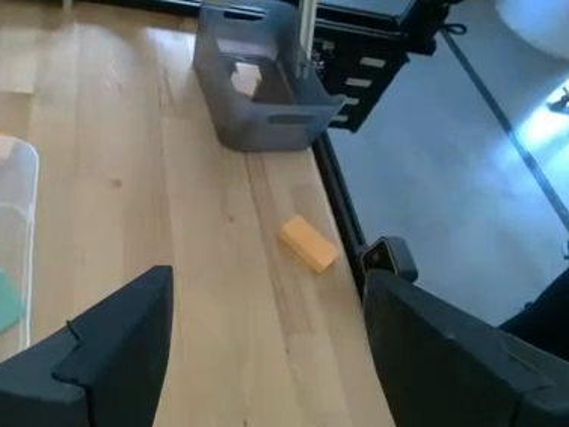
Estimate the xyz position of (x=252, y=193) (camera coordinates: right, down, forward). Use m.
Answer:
(-0.037, -0.022, 0.553)

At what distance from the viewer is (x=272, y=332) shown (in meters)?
0.461

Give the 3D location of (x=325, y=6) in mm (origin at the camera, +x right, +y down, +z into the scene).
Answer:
(64, -338, 804)

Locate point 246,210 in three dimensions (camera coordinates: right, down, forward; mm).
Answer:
(-43, -3, 535)

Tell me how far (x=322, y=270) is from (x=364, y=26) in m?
0.498

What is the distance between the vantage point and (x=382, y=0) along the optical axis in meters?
2.962

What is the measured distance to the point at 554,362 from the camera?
0.070 metres

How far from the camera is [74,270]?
1.367 feet

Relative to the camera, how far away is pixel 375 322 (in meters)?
0.100

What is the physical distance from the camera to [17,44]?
0.549 m

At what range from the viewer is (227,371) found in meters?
0.420

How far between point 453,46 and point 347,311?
286.6 centimetres

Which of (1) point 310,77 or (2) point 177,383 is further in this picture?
(1) point 310,77

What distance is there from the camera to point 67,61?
0.564 m

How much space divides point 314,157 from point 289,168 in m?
0.049

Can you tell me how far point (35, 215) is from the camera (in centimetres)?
43.2

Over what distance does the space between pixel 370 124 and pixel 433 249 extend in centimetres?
65.6

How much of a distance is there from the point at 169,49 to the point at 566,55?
337.4cm

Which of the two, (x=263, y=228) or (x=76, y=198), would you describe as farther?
(x=263, y=228)

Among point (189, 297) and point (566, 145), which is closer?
point (189, 297)

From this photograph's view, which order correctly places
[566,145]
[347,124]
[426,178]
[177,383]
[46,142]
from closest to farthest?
[177,383] → [46,142] → [347,124] → [426,178] → [566,145]

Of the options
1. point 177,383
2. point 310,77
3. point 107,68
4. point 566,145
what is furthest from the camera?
point 566,145
